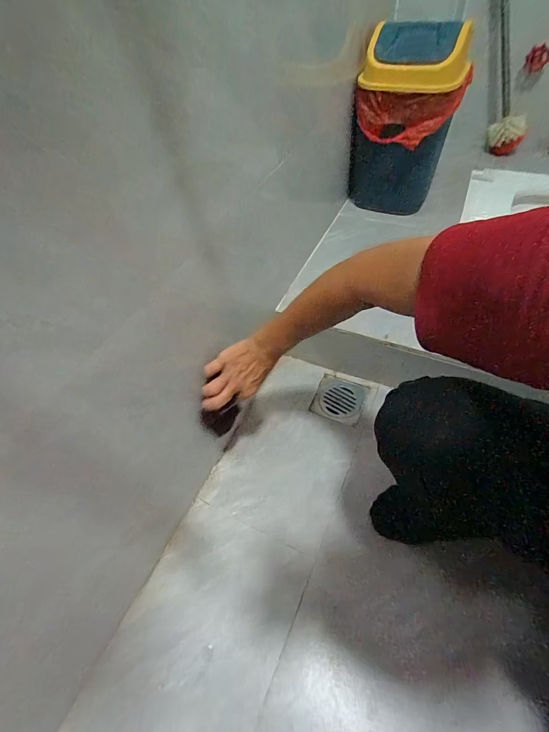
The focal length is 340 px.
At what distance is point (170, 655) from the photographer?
1.593 ft

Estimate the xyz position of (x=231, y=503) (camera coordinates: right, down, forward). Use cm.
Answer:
(-7.6, 24.5, 60.8)

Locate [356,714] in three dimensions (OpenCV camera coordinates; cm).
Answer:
(10.5, 44.6, 43.7)

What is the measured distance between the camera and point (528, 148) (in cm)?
105.2

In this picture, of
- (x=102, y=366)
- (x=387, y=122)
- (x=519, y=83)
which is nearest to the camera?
(x=102, y=366)

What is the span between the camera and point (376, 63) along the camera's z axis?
27.46 inches

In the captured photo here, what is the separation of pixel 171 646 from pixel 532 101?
1.55 metres

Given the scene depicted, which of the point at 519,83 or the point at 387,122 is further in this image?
the point at 519,83

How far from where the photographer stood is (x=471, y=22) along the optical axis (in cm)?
65.8

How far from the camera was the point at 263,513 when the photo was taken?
0.59m

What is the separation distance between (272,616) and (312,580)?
0.249 feet

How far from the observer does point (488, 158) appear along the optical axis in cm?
107.1

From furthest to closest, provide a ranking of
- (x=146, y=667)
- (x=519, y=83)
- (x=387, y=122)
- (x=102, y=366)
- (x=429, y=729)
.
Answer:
(x=519, y=83), (x=387, y=122), (x=146, y=667), (x=429, y=729), (x=102, y=366)

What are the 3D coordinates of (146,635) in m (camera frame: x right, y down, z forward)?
(-0.188, 0.393, 0.498)

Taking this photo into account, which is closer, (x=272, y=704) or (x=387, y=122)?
(x=272, y=704)

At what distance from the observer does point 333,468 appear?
0.64 m

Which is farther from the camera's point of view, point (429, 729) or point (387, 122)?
point (387, 122)

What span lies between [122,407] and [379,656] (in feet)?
1.57

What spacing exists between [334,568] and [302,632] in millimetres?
95

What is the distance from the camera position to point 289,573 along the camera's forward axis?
21.08 inches

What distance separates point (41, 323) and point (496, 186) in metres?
1.19

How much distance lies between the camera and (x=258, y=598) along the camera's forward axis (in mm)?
520

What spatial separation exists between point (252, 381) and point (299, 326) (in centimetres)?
11.7
